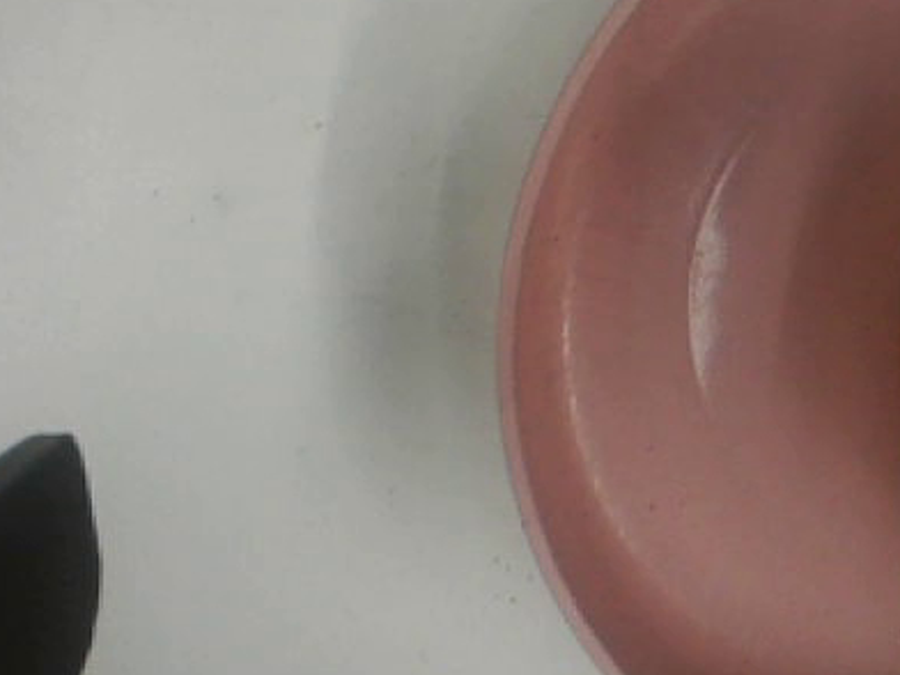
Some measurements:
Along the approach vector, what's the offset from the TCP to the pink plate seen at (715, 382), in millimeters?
110
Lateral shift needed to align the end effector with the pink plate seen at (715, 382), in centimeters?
right 5.1
